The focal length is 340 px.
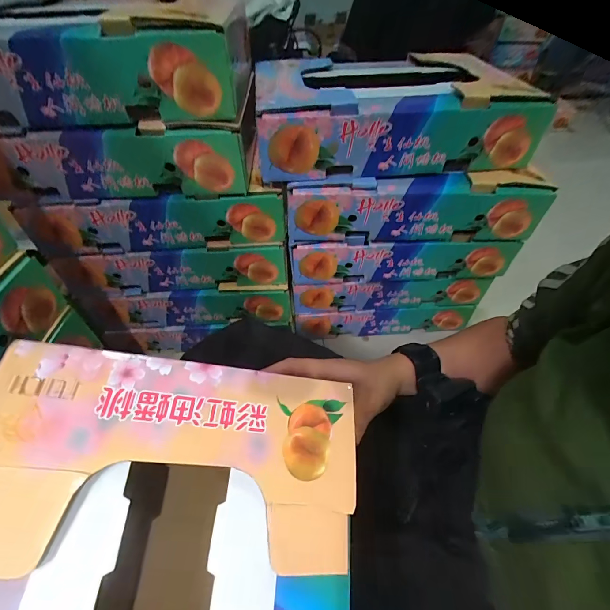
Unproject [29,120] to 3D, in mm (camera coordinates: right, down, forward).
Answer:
(-333, -223, 405)

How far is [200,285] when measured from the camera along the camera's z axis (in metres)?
0.627

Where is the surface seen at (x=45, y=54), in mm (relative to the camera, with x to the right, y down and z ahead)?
(-272, -263, 352)

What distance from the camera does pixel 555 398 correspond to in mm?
239

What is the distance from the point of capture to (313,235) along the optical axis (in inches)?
21.84

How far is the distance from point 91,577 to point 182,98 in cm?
45.2

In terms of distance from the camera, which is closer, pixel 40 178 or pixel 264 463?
pixel 264 463

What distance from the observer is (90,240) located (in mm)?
533

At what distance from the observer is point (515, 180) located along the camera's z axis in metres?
0.495

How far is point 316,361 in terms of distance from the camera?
0.352 meters

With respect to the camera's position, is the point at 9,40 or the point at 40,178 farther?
the point at 40,178

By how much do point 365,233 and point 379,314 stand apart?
240 mm

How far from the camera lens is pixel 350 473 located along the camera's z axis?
9.87 inches

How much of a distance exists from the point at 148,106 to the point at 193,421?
14.92 inches

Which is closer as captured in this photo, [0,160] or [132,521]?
[132,521]

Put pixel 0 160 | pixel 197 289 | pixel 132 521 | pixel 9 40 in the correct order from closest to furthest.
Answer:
1. pixel 132 521
2. pixel 9 40
3. pixel 0 160
4. pixel 197 289

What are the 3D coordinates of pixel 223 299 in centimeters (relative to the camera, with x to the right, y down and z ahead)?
(-15.9, -1.0, 65.3)

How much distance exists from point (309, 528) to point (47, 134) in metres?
0.524

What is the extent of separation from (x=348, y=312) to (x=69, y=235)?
51.9 centimetres

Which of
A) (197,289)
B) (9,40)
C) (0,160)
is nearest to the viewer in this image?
(9,40)

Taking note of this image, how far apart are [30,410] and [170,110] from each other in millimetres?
363

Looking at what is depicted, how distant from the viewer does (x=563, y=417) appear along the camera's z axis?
23.1 cm

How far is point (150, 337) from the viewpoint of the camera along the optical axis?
72.5 cm
